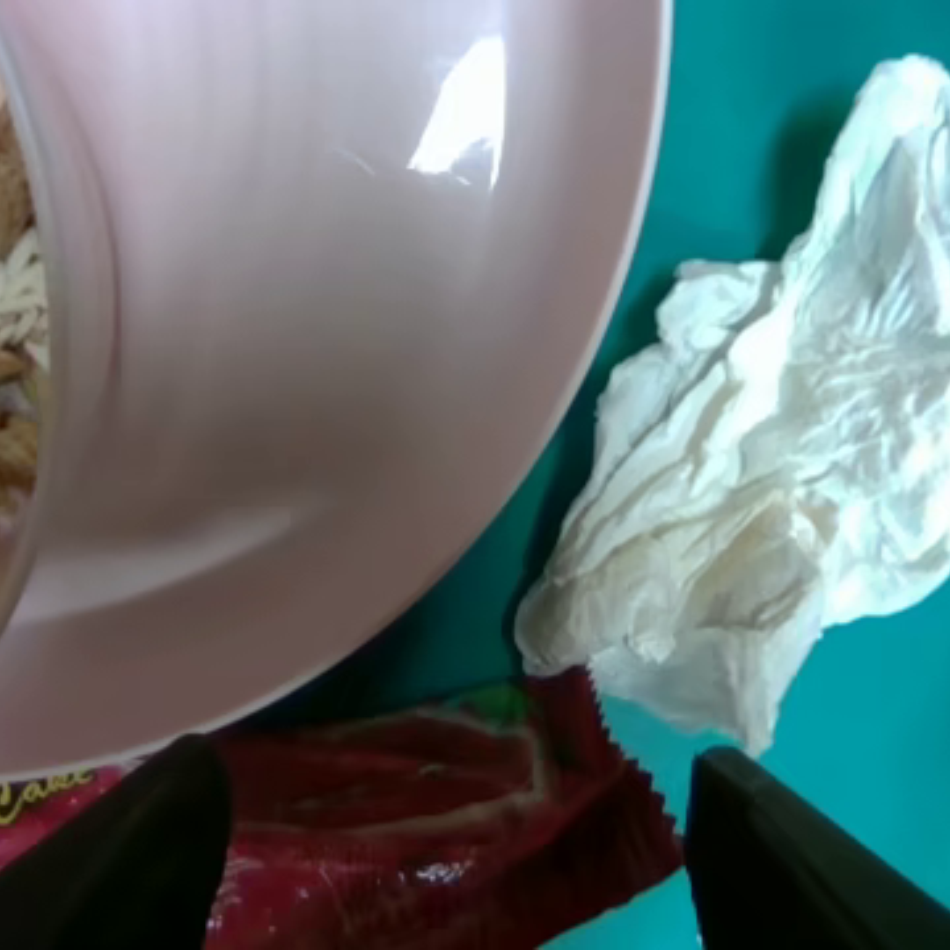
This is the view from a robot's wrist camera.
[request] Which way should you move, and how far in each direction, so you point directly at the red wrapper?
[reply] left 0.6 centimetres and down 1.3 centimetres
[request] Give the two-axis move, ignoring depth, that centers the gripper on the loose tissue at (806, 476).
[reply] right 4.6 centimetres and up 2.3 centimetres
[request] Robot, how far forward along the tool axis is the red wrapper from your fingertips?
[reply] approximately 1.1 centimetres
[request] From the tips of the fingers, how far forward along the approach axis is the pink bowl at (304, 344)?
[reply] approximately 4.5 centimetres
[request] In the end effector frame, what up/down move lines me up with the pink bowl?
[reply] up 3.6 centimetres
